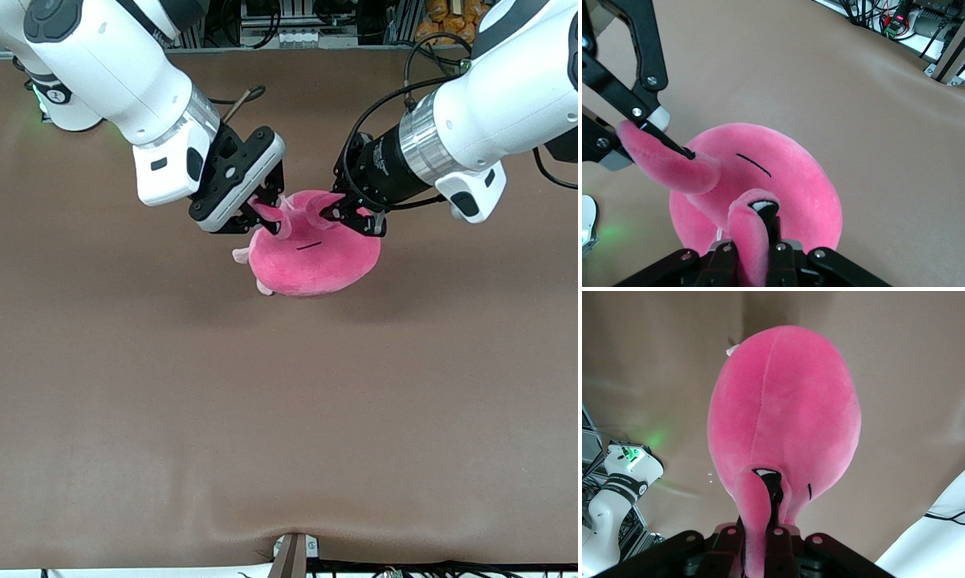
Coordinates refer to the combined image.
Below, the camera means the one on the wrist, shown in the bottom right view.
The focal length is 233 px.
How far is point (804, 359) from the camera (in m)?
0.164
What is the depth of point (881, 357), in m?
0.467
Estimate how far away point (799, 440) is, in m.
0.151
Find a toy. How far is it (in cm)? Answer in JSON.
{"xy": [785, 417], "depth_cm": 15.3}
